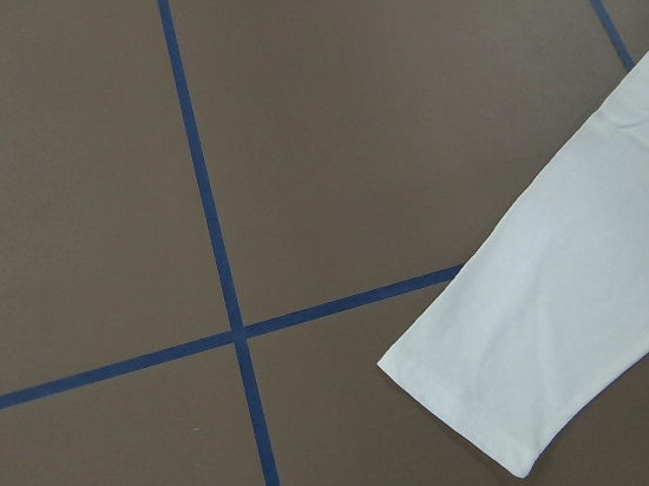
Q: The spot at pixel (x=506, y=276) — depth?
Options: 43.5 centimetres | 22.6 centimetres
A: 43.5 centimetres
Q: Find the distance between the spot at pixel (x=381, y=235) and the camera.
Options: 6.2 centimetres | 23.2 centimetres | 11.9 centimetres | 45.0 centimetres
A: 45.0 centimetres
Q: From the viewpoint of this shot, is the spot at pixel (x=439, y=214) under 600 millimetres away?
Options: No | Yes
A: Yes
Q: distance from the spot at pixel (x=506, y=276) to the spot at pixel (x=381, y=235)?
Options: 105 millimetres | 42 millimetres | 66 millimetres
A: 105 millimetres
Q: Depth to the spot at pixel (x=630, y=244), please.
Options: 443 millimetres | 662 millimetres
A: 443 millimetres
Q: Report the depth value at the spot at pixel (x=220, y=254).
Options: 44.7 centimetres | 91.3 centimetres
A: 44.7 centimetres
